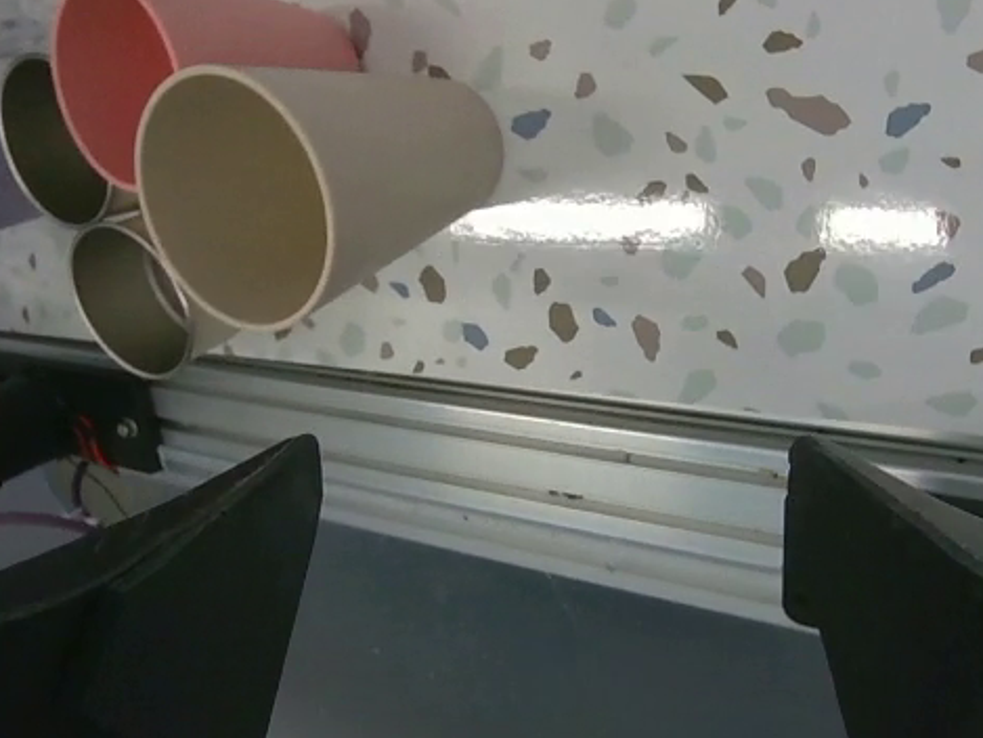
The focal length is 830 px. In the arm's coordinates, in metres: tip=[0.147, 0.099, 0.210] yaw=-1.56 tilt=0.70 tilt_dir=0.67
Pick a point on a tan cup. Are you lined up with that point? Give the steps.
Tan cup: pixel (288, 183)
Where the gripper would land if it went straight down: (796, 241)
Offset right in the picture ~ -0.182 m
Offset up in the picture ~ 0.020 m
Picture right, in the arm's axes = (cos(yaw), sin(yaw)) = (cos(-1.56), sin(-1.56)) = (0.011, -1.000)
Picture up, in the arm's axes = (-sin(yaw), cos(yaw)) = (1.000, 0.011)
Move = offset right * picture right + offset up * picture up = -0.182 * (0.011, -1.000) + 0.020 * (1.000, 0.011) = (0.018, 0.182) m
Goal = tip + move = (0.147, 0.099) + (0.018, 0.182) = (0.165, 0.281) m
Length of the move = sqrt(0.018**2 + 0.182**2) = 0.183 m
Lined up (within 0.02 m)? 0.183 >= 0.02, so no
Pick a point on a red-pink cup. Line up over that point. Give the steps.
Red-pink cup: pixel (130, 30)
Where the gripper would land if it went straight down: (796, 241)
Offset right in the picture ~ -0.242 m
Offset up in the picture ~ 0.078 m
Picture right, in the arm's axes = (cos(yaw), sin(yaw)) = (cos(-1.56), sin(-1.56)) = (0.011, -1.000)
Picture up, in the arm's axes = (-sin(yaw), cos(yaw)) = (1.000, 0.011)
Move = offset right * picture right + offset up * picture up = -0.242 * (0.011, -1.000) + 0.078 * (1.000, 0.011) = (0.075, 0.243) m
Goal = tip + move = (0.147, 0.099) + (0.075, 0.243) = (0.222, 0.342) m
Length of the move = sqrt(0.075**2 + 0.243**2) = 0.254 m
Already lined up (within 0.02 m)? 0.254 >= 0.02, so no
